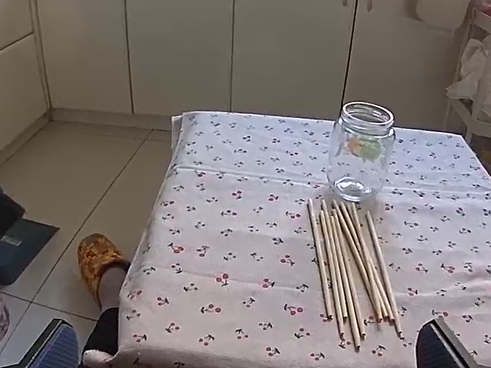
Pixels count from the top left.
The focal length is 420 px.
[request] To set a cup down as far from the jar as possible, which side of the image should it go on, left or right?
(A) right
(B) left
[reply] B
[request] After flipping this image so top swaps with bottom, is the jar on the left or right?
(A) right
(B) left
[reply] A
